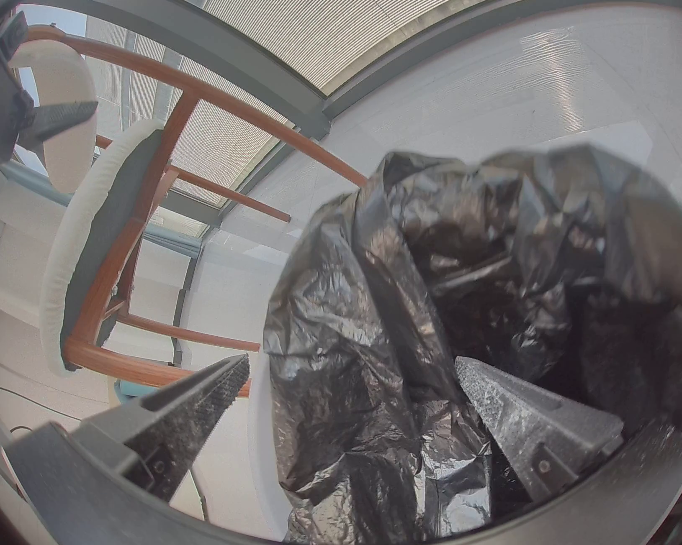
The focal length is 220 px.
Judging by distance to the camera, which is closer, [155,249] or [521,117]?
[521,117]

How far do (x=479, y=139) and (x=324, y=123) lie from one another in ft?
1.867

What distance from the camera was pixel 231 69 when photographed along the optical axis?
0.436 metres

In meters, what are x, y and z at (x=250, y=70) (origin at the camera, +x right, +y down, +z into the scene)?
(-0.282, -0.593, 0.460)

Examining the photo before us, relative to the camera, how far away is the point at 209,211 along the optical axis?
55.99 inches

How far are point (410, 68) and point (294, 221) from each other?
585 mm

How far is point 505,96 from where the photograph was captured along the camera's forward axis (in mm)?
246

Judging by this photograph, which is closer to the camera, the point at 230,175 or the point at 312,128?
the point at 312,128

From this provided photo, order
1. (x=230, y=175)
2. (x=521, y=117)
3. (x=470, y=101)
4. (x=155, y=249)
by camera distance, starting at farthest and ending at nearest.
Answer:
(x=155, y=249) > (x=230, y=175) > (x=470, y=101) > (x=521, y=117)

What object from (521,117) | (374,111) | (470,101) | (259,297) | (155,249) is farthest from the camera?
(155,249)

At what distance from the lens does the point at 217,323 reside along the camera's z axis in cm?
102.3

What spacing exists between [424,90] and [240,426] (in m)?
1.134

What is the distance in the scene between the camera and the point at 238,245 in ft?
3.369

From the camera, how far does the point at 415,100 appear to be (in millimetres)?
407

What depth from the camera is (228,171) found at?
1118mm

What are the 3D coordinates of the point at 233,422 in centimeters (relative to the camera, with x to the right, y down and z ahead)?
(-39.8, 55.8, 67.3)

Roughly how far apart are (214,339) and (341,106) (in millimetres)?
815

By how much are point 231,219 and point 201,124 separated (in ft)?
2.058

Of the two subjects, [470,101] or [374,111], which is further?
[374,111]

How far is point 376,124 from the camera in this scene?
1.613 ft

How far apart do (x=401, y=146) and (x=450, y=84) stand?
192 mm

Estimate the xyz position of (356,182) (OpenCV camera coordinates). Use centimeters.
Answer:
(3.1, -19.0, 43.5)

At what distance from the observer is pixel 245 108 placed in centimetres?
26.2
